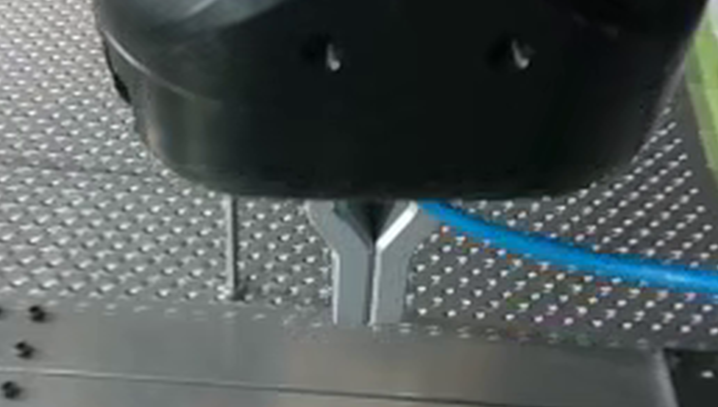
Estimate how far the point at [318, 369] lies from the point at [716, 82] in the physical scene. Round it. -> approximately 49 cm
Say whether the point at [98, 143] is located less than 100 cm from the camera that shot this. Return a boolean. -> true
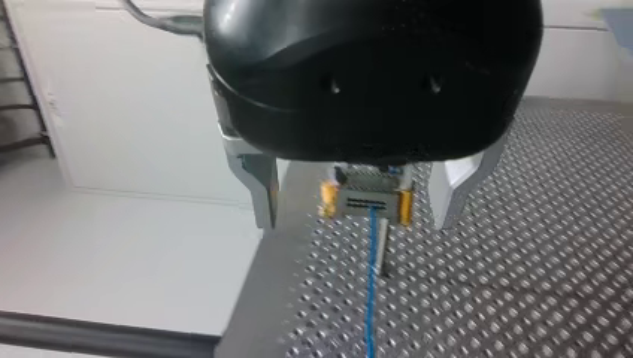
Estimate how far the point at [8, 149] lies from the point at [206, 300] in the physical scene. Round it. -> approximately 118 cm
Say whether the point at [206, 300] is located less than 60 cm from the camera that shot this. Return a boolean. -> false
